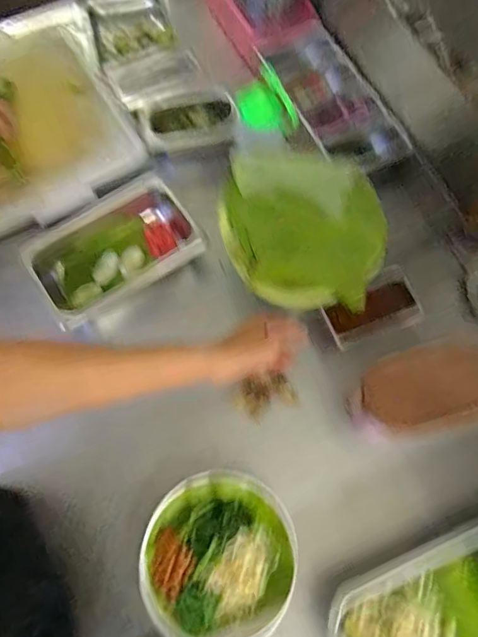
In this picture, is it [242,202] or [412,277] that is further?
[412,277]

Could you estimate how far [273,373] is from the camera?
60.6cm

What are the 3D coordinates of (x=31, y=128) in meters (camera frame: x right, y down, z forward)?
(-0.393, -0.359, 0.790)

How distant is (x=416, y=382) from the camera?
51.7 cm

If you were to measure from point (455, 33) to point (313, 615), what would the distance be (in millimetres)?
943

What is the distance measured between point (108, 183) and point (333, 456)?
58.7cm

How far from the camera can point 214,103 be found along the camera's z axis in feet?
2.437

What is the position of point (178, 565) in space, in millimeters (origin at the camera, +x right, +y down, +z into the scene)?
(-77, 314, 532)

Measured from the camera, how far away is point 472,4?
716mm

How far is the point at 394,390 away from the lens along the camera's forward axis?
1.715ft

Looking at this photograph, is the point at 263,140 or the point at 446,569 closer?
the point at 446,569

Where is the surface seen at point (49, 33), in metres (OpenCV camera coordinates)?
(-0.394, -0.591, 0.868)

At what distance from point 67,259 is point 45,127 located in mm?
300

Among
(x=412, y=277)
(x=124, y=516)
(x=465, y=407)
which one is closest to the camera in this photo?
(x=465, y=407)

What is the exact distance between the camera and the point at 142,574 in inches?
20.53

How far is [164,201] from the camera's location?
0.713 m

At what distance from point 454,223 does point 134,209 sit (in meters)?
0.530

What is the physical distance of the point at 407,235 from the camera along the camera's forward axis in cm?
72.1

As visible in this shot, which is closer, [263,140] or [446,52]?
[263,140]

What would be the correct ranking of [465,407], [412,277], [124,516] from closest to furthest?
[465,407], [124,516], [412,277]

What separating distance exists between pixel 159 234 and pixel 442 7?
64.9cm

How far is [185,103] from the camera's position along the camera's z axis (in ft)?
2.488

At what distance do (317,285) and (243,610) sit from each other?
0.432 metres
